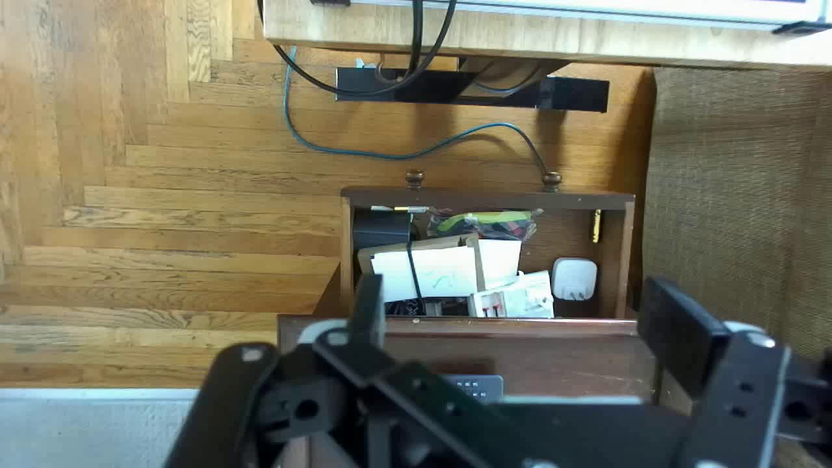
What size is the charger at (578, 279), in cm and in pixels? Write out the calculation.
Real span: about 6.6 cm
Opposite edges: (550, 278), (596, 280)
Apparent span = sqrt((596 - 550)^2 + (280 - 278)^2) = 46 px
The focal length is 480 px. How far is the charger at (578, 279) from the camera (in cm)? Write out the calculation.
Depth = focal length * real span / apparent span = 480 * 6.6 / 46 = 68.9 cm
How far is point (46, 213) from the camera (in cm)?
120.2
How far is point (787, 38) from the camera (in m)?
0.488
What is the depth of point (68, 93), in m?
1.150
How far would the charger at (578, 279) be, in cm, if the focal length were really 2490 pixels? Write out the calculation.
Depth = focal length * real span / apparent span = 2490 * 6.6 / 46 = 357.3 cm
